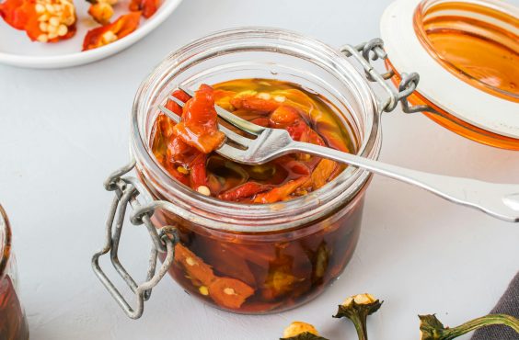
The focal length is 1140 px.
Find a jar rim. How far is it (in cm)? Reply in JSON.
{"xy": [255, 210], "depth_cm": 41.4}
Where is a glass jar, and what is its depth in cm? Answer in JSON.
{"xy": [247, 232], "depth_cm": 42.3}
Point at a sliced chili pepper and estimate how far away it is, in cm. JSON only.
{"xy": [201, 122], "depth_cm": 44.4}
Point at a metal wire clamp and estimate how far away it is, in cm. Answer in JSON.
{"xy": [114, 233], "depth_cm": 45.7}
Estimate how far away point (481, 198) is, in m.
0.41
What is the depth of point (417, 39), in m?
0.52
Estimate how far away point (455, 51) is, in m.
0.56
